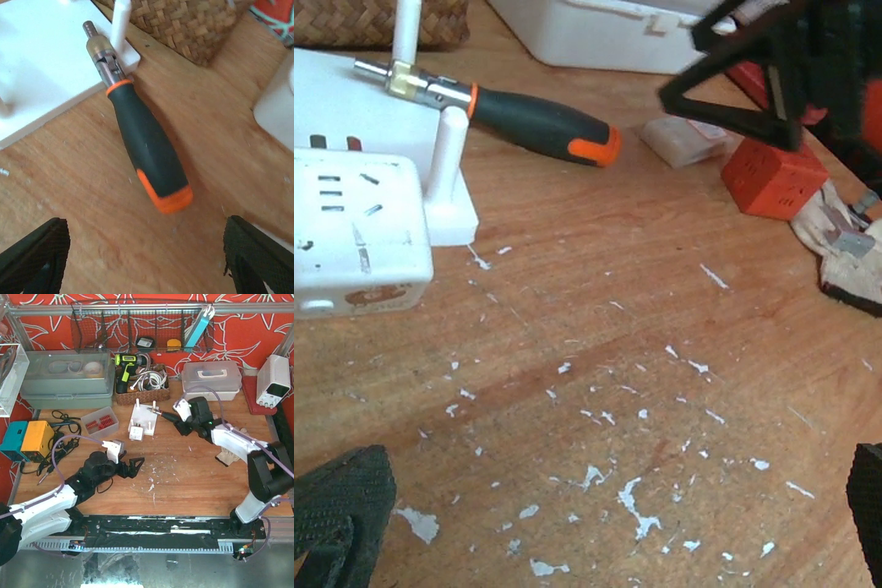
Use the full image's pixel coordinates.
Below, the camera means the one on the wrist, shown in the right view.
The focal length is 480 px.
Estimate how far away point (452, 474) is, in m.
0.201
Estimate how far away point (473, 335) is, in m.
0.246
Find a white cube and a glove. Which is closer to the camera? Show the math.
White cube: pixel (345, 245), depth ≈ 18.1 cm
Glove: pixel (861, 276), depth ≈ 43.9 cm
Comparison: 18.1 < 43.9
Closer: white cube
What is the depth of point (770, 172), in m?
0.409
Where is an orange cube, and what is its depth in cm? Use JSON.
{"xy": [773, 178], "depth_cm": 40.6}
